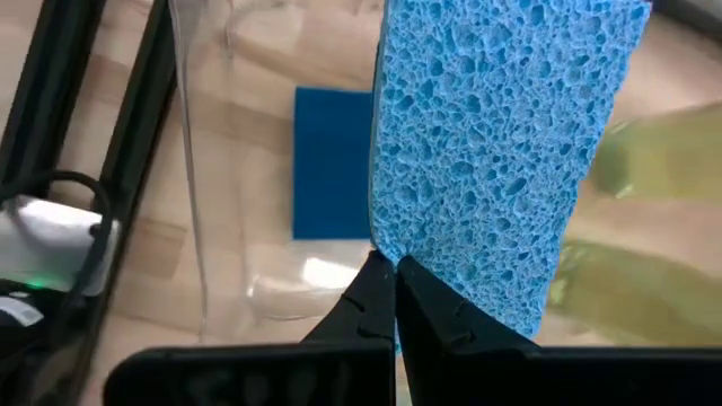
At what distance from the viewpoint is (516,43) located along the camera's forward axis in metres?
0.100

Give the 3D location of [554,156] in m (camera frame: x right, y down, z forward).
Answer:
(0.059, -0.016, 0.112)

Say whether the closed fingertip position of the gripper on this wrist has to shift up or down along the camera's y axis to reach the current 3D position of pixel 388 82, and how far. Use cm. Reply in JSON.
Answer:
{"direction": "up", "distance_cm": 5.3}

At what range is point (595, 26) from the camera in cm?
10.1

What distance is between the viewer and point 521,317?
0.126 metres

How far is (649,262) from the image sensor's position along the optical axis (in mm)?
254

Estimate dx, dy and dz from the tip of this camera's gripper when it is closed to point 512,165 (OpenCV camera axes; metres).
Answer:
(0.035, -0.032, 0.001)

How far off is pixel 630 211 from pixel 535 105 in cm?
30.6

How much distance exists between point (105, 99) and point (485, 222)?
261mm

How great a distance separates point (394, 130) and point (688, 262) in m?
0.406

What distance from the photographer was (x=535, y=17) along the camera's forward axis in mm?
98

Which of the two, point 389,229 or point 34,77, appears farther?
point 34,77

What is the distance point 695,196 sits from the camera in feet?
0.841

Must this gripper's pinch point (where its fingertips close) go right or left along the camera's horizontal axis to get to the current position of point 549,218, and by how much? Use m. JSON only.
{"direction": "right", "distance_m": 0.050}

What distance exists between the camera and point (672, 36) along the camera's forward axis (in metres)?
0.334

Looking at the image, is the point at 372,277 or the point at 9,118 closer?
the point at 372,277

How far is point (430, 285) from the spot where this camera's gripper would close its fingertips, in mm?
28

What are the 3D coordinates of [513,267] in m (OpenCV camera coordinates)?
(0.049, 0.020, 0.120)

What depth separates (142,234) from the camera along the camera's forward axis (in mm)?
255

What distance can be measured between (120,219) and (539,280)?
0.826ft

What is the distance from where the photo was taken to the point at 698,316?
213mm

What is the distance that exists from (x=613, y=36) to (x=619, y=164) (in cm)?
24.4

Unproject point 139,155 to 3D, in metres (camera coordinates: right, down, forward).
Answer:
(-0.151, -0.035, 0.243)

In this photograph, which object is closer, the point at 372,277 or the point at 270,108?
the point at 372,277

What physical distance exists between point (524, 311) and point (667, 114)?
0.258 m
